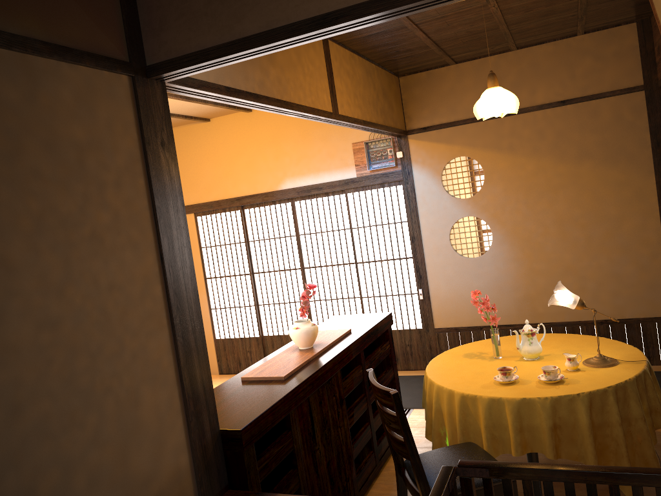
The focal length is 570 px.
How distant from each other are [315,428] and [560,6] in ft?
11.2

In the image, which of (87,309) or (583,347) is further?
(583,347)

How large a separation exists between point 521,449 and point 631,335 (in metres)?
2.82

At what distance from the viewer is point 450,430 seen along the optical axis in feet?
10.9

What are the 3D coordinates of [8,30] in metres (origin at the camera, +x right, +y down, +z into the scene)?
(-0.97, -0.61, 1.73)

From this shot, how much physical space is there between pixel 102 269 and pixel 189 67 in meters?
0.83

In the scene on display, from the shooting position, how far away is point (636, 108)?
502cm

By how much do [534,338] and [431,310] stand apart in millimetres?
2316

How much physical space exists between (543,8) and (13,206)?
3.88 metres

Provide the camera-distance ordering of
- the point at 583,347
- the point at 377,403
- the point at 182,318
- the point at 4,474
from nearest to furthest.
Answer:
the point at 4,474
the point at 182,318
the point at 377,403
the point at 583,347

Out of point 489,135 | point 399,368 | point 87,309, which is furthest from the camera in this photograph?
point 399,368

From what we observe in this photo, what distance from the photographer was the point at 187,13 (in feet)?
7.12

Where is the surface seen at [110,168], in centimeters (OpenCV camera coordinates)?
(-79, -23, 204)

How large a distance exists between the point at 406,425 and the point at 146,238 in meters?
1.43

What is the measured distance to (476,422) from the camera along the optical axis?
3179mm

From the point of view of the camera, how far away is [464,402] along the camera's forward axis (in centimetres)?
322

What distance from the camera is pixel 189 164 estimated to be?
6.90m

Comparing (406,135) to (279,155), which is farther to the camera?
(279,155)

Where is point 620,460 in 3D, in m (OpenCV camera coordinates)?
(1.50, 1.19, 2.96)

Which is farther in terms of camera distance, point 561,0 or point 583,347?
point 561,0

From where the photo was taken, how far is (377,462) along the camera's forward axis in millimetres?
3795

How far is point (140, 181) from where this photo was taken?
218cm

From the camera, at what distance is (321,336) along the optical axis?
382 cm
